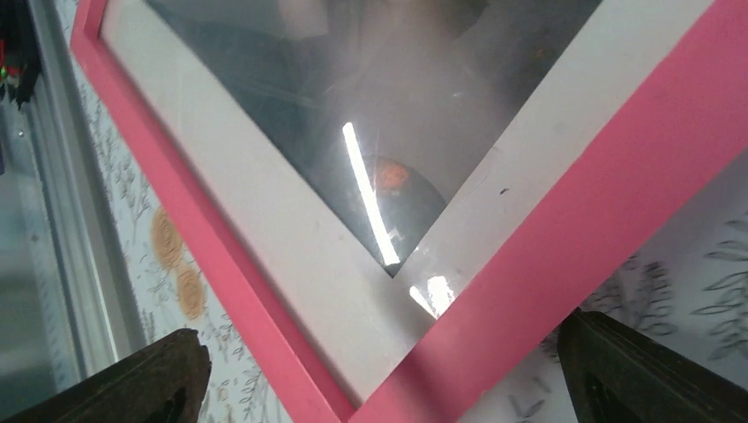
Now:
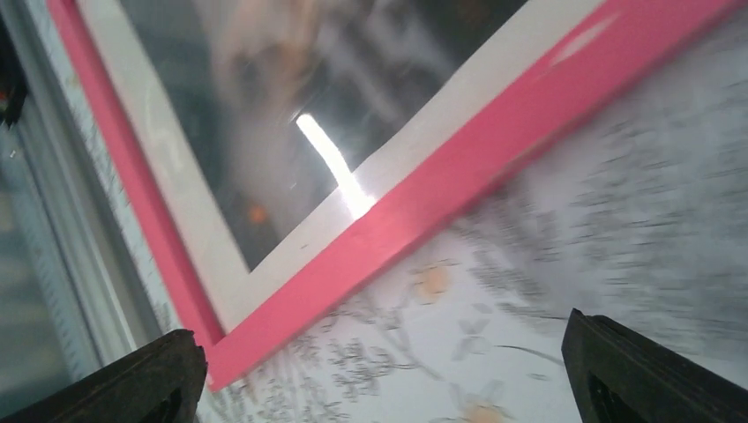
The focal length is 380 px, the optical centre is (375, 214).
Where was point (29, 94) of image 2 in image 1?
[42, 73]
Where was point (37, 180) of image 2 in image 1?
[41, 162]
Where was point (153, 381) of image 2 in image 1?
on the gripper
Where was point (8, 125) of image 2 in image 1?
[18, 104]
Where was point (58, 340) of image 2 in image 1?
[46, 334]
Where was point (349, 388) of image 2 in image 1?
out of view
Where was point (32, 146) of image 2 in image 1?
[39, 126]
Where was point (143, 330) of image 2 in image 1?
[128, 340]
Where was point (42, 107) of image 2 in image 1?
[52, 85]
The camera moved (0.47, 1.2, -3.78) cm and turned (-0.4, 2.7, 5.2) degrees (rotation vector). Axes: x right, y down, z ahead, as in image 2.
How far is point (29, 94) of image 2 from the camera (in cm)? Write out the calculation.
Match in image 1: (42, 73)
Lens distortion: small
With the camera's turn undone = (42, 73) rotated by (0.4, -2.7, -5.2) degrees = (-4, 97)
Shift in x = -4 - 29 = -33 px
Pixels from centre = -4 - 375 = -379 px
Depth = (focal length * move right - pixels from centre * move ahead) / shift = (380 * 0.47 - (-379) * (-3.78)) / (-33) = (178.6 - 1432.62) / (-33) = -1254.02 / (-33) = 38.0 cm
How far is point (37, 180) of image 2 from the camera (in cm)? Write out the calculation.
Match in image 1: (41, 162)
Lens distortion: small
With the camera's turn undone = (41, 162) rotated by (0.4, -2.7, -5.2) degrees = (4, 190)
Shift in x = 4 - 37 = -33 px
Pixels from centre = 4 - 375 = -371 px
Depth = (focal length * move right - pixels from centre * move ahead) / shift = (380 * 0.47 - (-371) * (-3.78)) / (-33) = (178.6 - 1402.38) / (-33) = -1223.78 / (-33) = 37.1 cm
